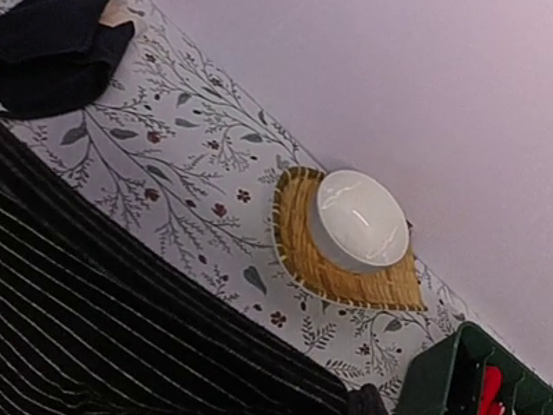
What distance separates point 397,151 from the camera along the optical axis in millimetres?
560

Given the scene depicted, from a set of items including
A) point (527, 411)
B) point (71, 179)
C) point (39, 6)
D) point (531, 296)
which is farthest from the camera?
point (531, 296)

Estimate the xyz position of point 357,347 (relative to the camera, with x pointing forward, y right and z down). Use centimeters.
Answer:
(48.2, 8.3, 15.0)

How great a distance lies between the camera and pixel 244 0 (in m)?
0.55

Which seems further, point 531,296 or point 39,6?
point 531,296

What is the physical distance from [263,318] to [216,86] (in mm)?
308

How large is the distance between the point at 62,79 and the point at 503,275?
586 mm

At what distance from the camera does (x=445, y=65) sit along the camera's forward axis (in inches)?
18.77

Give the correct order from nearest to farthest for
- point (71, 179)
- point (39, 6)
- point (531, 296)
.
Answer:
point (71, 179) < point (39, 6) < point (531, 296)

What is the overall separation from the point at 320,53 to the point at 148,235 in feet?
0.97

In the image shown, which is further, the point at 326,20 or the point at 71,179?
the point at 326,20

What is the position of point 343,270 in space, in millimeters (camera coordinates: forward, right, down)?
(515, 73, 70)

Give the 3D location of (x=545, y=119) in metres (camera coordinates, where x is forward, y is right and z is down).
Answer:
(0.450, 0.294, -0.093)

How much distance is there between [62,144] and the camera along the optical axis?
423 millimetres

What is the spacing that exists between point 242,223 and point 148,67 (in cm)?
22.7

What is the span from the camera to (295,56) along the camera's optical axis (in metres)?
0.56

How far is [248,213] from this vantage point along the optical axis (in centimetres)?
50.7

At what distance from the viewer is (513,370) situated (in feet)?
1.56

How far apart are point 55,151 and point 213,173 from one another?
0.17 m

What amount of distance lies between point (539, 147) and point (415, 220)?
0.19 meters

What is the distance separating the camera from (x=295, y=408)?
8.6cm

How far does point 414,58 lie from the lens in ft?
1.61
